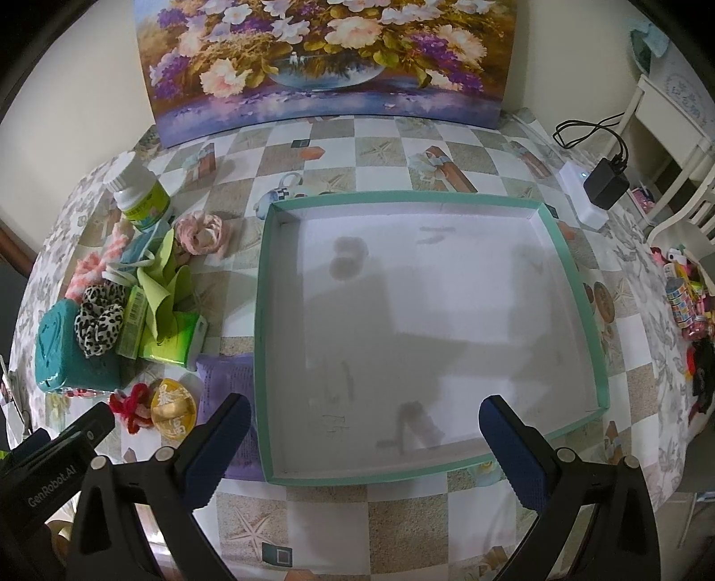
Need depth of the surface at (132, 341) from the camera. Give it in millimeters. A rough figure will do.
about 177 millimetres
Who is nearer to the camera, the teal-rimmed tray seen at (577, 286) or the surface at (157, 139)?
the teal-rimmed tray seen at (577, 286)
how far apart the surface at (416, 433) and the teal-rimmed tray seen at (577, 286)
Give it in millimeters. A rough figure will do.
about 216 millimetres
